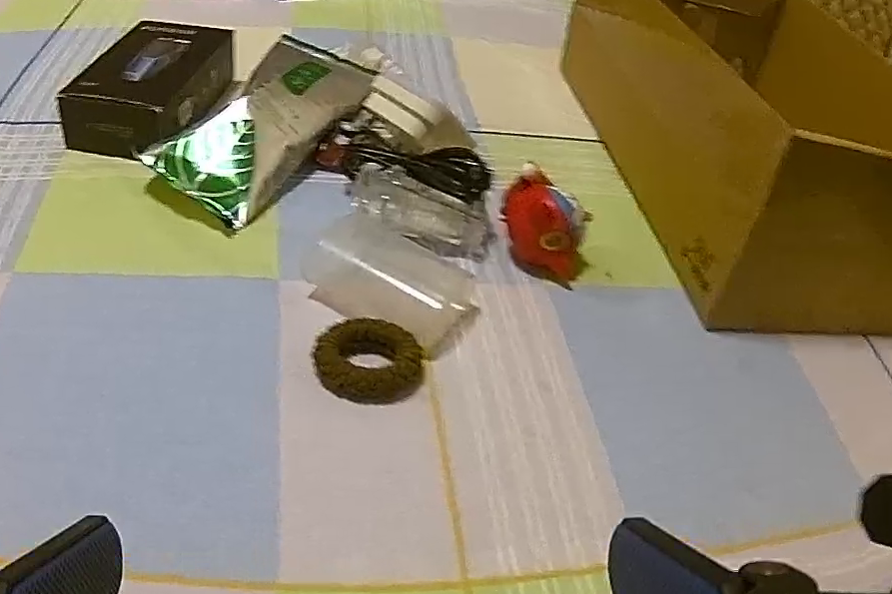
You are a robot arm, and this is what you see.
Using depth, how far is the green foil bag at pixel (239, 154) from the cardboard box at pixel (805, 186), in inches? About 12.4 inches.
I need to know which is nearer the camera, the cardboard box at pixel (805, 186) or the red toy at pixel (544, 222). The cardboard box.
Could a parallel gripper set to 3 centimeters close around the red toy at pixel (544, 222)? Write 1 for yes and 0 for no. 0
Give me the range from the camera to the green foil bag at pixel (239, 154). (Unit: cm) About 42.4 centimeters.
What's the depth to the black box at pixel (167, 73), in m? About 0.460 meters.
